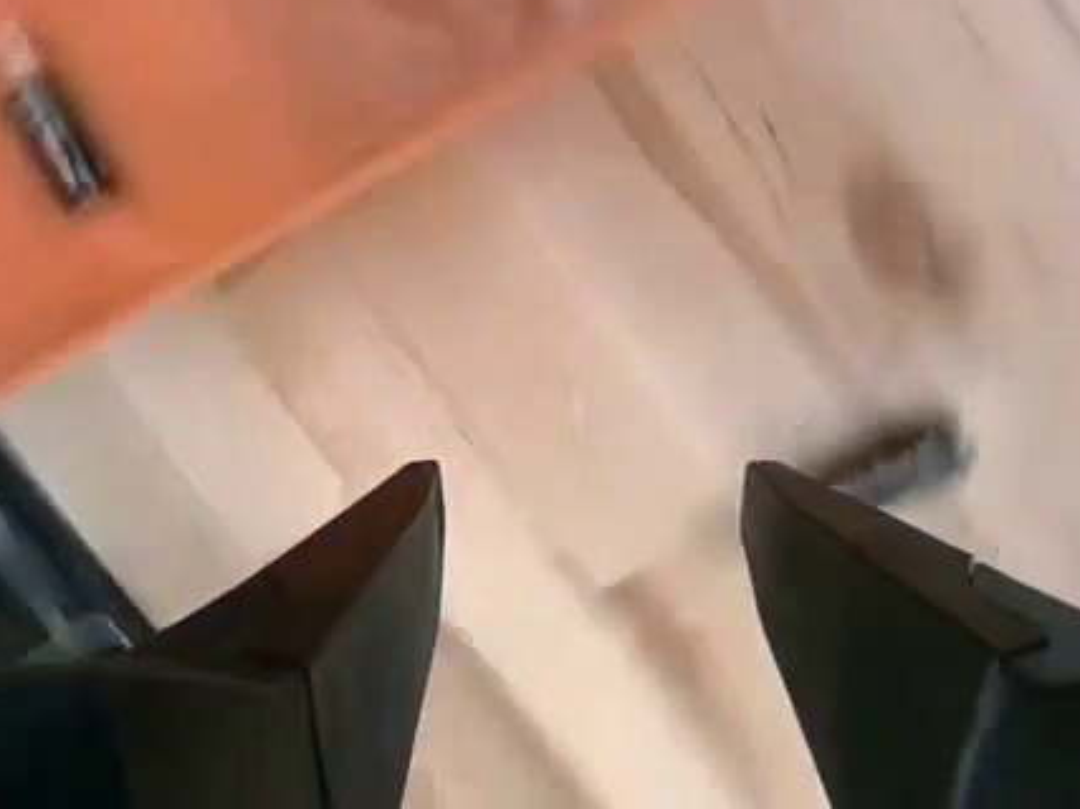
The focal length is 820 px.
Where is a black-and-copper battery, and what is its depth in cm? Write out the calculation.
Pixel: (39, 104)
Edges: (18, 133), (72, 100)
Size in the image = sqrt((72 - 18)**2 + (133 - 100)**2) = 63 px
Real size ~ 1.7 cm
Distance = focal length * real size / size in the image = 820 * 1.7 / 63 = 22.1 cm
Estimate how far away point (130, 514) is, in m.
0.26
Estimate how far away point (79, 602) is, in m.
0.26
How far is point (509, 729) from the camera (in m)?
0.24
